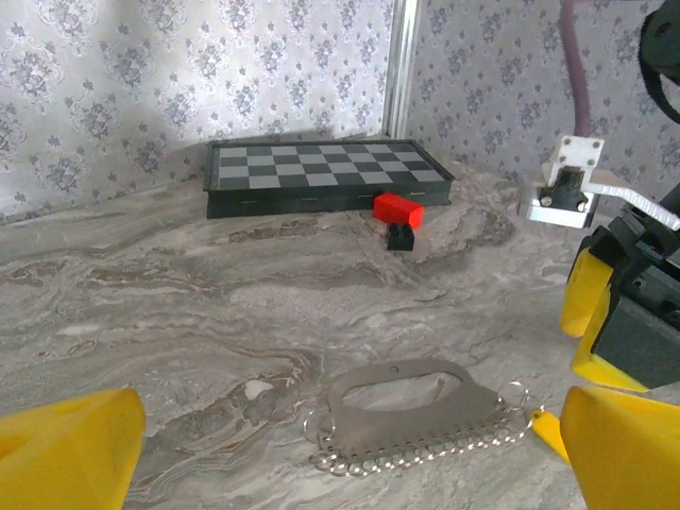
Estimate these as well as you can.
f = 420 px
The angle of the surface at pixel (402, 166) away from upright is 90°.
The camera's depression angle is 33°.
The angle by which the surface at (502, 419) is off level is 2°.
